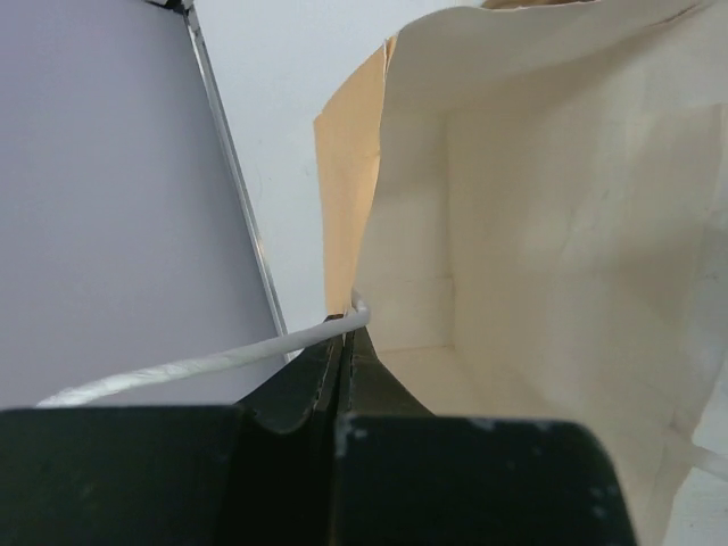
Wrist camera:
Pixel [65, 339] — depth? Reply in plain English. -> Approximately 41.9 centimetres.
Which one is less deep in the scene, pixel [307, 114] or pixel [456, 476]? Reply in plain English. -> Pixel [456, 476], I think.
What is the Euclidean distance between pixel [58, 185] and pixel [238, 89]? Reply in plain English. -> It's about 22.0 centimetres.
distance camera pixel [58, 185]
Reply in plain English. -> About 43.8 centimetres from the camera.
